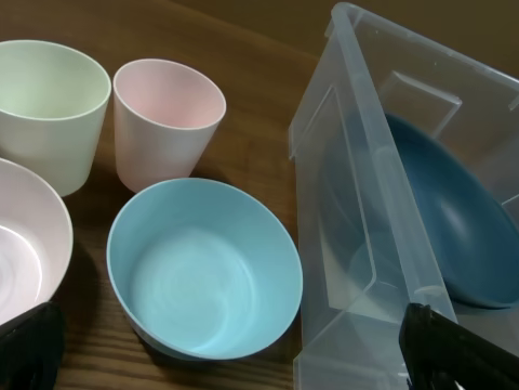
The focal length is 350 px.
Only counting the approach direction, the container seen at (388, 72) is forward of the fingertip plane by 0.313m.
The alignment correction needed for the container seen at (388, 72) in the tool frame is 0.160m to the right and 0.028m up.
